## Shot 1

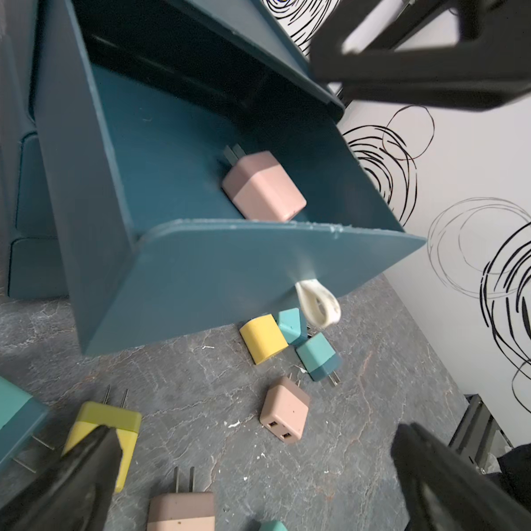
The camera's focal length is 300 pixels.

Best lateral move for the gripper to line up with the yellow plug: left.
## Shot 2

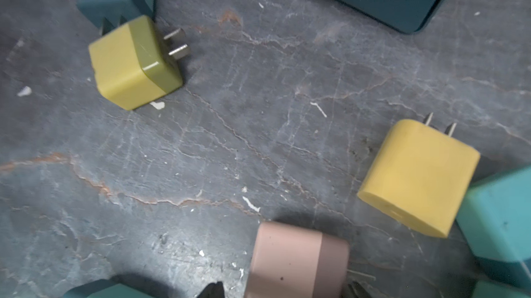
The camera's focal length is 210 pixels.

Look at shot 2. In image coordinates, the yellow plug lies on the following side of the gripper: right.
